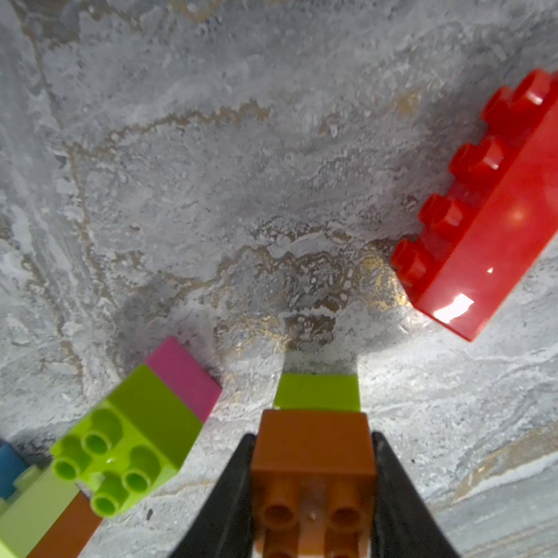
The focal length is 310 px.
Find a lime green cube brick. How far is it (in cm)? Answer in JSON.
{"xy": [126, 446], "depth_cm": 9.6}
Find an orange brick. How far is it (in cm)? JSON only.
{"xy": [312, 456], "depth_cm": 7.7}
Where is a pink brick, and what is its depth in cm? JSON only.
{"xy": [173, 365], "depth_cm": 12.0}
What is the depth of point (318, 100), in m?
0.10
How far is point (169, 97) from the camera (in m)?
0.10
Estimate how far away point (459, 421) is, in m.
0.13
